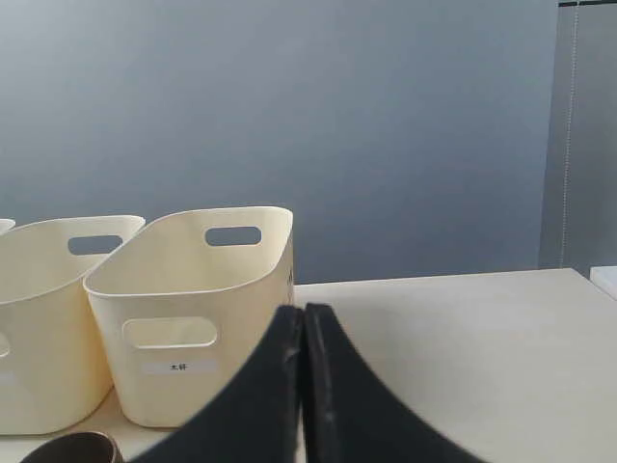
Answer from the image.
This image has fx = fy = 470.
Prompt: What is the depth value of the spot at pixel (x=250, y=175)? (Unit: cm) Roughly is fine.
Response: 100

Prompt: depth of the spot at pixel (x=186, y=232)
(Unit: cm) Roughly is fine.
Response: 63

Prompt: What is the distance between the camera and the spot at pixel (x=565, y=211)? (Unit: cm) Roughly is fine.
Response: 98

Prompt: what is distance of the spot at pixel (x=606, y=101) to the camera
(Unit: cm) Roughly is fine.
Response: 91

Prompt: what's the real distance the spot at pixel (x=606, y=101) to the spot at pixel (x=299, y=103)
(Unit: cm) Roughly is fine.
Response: 59

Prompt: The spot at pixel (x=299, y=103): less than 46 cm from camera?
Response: No.

